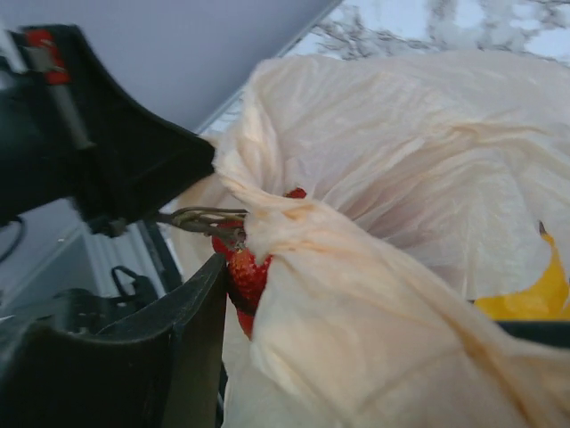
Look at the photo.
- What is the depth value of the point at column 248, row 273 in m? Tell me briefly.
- Close to 0.125 meters.
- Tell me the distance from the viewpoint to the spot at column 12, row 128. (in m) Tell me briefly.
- Maybe 0.148 meters.
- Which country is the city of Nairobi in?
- Nairobi is in Kenya.
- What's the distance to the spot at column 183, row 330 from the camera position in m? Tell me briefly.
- Looks like 0.075 meters.
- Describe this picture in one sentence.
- A black gripper holds the brown stem of something red and bumpy, like a strawberry, at the edge of a thin, pale plastic bag with something yellow inside it.
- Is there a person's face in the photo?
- No, there is no face in view.
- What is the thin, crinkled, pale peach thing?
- A plastic bag
